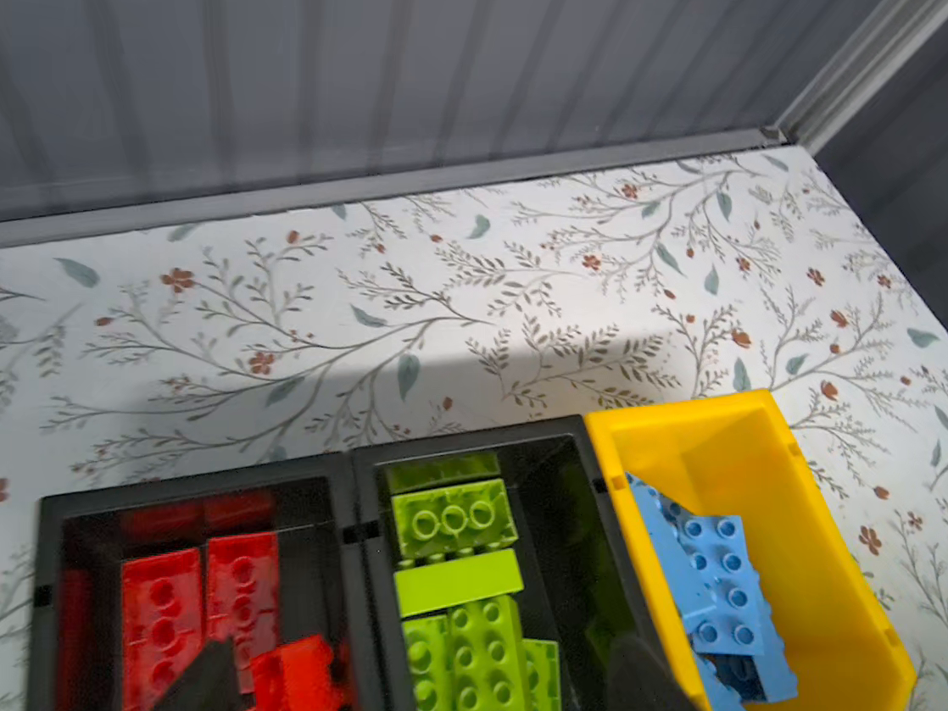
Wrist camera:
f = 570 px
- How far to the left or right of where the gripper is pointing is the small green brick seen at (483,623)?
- Something like 0.032 m to the right.
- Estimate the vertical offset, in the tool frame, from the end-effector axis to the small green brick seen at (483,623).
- Go 0.149 m down.
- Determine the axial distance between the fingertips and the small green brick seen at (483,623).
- Approx. 0.127 m.
